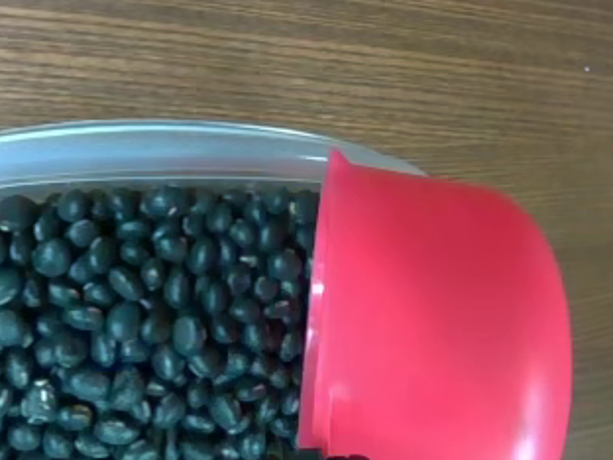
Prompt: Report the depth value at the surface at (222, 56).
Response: 22.8 cm

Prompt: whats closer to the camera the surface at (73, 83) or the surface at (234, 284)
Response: the surface at (234, 284)

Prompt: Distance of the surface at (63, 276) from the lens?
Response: 16.0 cm

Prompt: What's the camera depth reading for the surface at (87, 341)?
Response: 16.2 cm

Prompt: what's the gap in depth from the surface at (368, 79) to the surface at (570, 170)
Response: 4.6 cm

